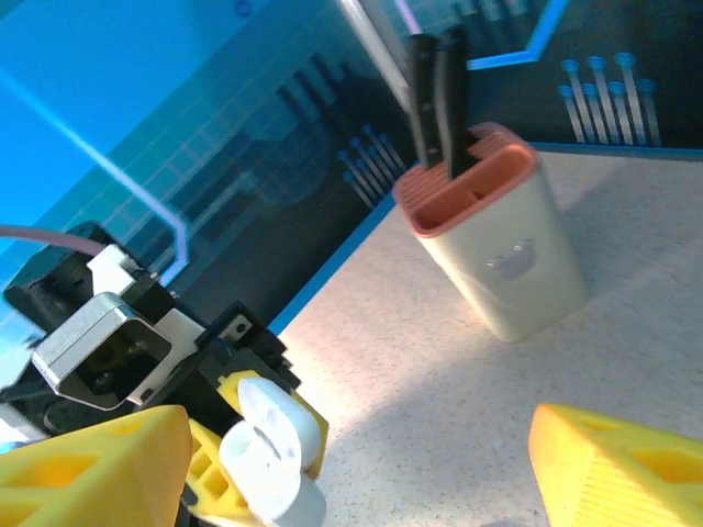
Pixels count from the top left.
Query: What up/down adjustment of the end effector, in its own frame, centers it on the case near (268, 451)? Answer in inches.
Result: 2.9 inches down
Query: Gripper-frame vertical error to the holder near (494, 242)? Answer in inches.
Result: 3.4 inches down
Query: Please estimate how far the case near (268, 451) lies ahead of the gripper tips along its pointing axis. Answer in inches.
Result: 2.2 inches
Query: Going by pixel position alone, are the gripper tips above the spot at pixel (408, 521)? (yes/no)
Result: Yes
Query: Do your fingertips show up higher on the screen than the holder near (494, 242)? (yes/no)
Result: No
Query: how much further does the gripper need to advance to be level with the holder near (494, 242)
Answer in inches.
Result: 12.2 inches
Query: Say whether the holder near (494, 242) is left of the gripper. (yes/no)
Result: No
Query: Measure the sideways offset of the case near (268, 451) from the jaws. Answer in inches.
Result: 1.4 inches left
